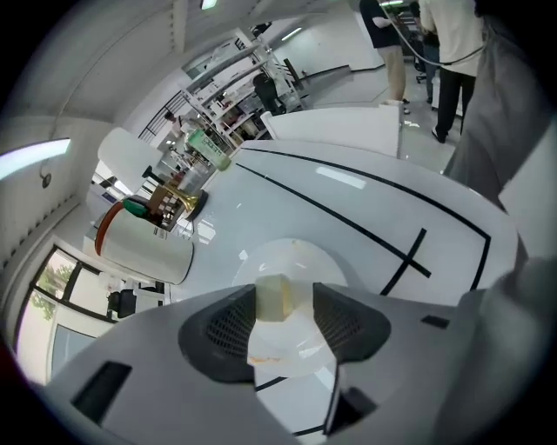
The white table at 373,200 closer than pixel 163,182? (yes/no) Yes.
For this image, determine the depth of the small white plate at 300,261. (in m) 0.137
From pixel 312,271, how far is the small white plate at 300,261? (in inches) 0.7
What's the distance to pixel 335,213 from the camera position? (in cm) 14.9
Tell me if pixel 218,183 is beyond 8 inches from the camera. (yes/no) Yes.
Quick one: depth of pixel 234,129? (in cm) 237.5
